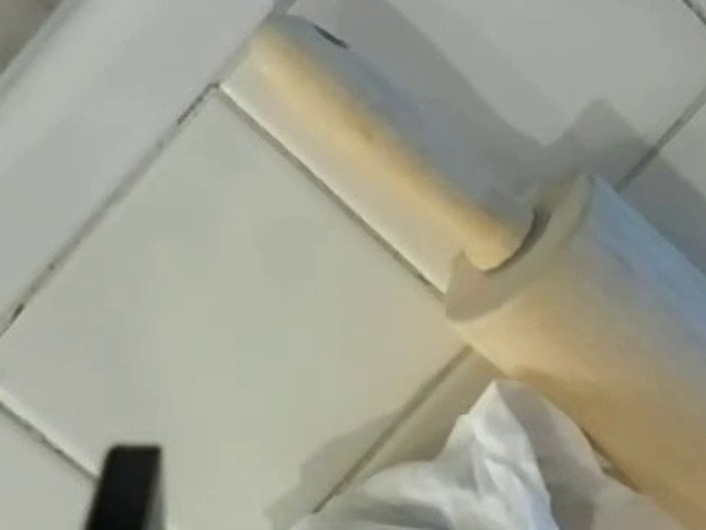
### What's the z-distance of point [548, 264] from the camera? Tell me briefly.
It's 31.6cm away.

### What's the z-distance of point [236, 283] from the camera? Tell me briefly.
It's 35.5cm away.

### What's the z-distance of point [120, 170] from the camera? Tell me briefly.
It's 34.2cm away.

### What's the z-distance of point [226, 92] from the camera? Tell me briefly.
It's 34.5cm away.

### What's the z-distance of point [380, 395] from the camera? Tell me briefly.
It's 37.1cm away.

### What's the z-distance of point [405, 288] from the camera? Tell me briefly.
It's 36.6cm away.

